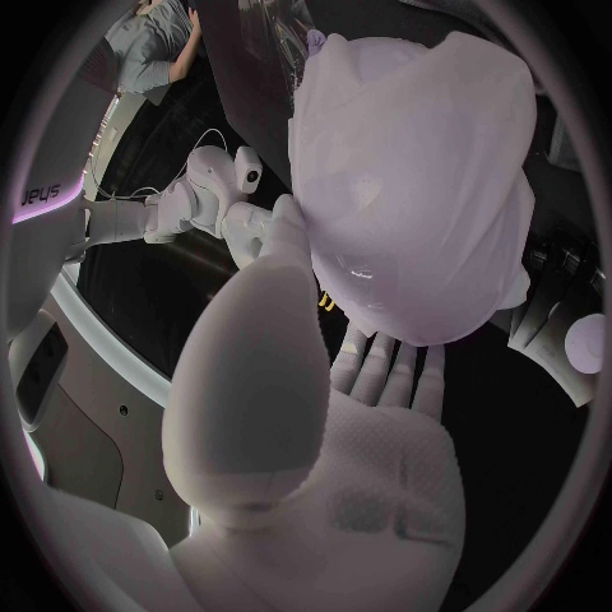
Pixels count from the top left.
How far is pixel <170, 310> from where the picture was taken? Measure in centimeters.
103.2 cm.

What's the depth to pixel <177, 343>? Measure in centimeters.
112.9 cm.

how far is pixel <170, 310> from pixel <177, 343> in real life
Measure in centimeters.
23.3 cm.

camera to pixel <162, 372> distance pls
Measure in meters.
1.156 m.

